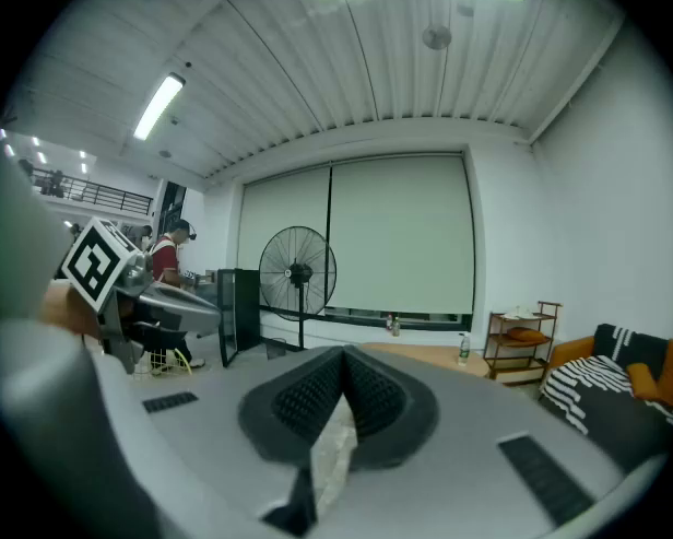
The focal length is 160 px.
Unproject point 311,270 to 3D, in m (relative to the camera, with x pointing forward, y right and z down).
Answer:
(1.396, -0.209, 0.010)

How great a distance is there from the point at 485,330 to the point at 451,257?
883mm

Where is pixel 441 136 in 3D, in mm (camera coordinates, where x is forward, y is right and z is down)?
(1425, 1250, -1586)

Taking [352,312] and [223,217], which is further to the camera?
[223,217]

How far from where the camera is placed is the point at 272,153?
2.154 metres

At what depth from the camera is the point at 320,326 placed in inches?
82.01

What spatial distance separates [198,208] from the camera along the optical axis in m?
2.910

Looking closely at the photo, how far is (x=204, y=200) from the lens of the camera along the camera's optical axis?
282.5 cm

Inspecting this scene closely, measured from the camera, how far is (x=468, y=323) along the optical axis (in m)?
1.636

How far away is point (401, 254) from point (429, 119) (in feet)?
5.738

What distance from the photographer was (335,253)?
2.065 metres

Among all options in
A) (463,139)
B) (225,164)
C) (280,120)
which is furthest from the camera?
(225,164)

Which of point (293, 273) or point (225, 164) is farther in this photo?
point (225, 164)

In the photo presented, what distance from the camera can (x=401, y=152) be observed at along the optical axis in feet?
5.861

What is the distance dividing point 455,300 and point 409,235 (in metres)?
0.914

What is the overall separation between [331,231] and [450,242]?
4.742ft

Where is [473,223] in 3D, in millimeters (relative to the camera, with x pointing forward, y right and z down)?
(1545, 1591, -526)

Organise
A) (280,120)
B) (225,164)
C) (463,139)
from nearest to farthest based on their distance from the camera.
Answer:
(463,139) < (280,120) < (225,164)

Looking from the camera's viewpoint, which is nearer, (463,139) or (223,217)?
(463,139)

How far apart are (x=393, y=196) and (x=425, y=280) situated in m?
1.070

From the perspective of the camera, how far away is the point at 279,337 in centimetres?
213.8

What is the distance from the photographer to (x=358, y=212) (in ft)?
6.490

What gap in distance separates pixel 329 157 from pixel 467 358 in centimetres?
264.2
